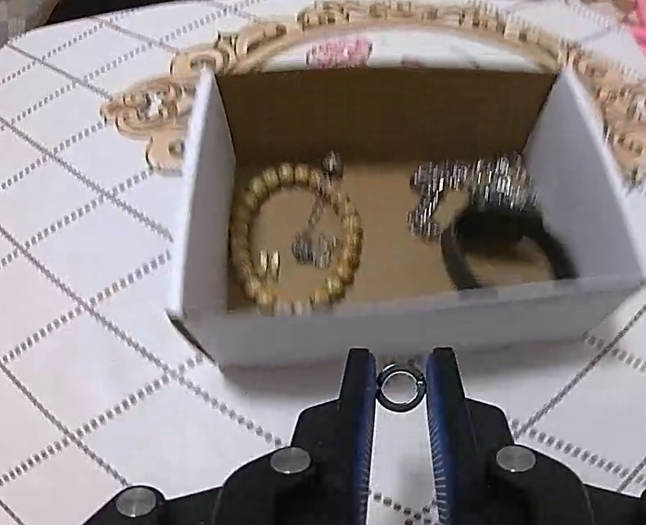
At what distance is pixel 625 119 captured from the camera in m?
0.293

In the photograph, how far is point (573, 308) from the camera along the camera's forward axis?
18.2cm

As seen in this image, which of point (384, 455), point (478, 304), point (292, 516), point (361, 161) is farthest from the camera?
point (361, 161)

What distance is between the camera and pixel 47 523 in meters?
0.193

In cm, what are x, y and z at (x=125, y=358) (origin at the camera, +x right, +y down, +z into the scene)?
(-9.8, 4.7, 23.1)

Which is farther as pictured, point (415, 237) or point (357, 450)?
point (415, 237)

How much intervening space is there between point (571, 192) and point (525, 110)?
0.052 meters

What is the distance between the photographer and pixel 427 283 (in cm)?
24.2

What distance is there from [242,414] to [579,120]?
0.208 metres

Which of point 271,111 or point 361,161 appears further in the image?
point 361,161

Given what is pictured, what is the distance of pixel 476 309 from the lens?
0.561 feet

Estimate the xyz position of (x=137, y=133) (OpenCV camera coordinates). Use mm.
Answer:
(-118, -78, 294)

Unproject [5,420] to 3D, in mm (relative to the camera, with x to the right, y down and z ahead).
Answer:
(-168, 83, 215)

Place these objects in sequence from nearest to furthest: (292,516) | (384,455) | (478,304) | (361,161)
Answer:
1. (292,516)
2. (478,304)
3. (384,455)
4. (361,161)

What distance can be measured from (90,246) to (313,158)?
0.135 meters

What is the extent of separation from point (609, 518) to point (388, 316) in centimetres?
11.5

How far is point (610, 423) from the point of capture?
0.206 meters

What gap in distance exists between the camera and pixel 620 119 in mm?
293

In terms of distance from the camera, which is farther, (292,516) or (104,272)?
(104,272)

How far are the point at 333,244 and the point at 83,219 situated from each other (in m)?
0.146

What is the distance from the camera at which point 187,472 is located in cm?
20.6

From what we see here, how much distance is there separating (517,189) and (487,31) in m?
0.151

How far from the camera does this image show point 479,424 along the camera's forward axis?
84 mm
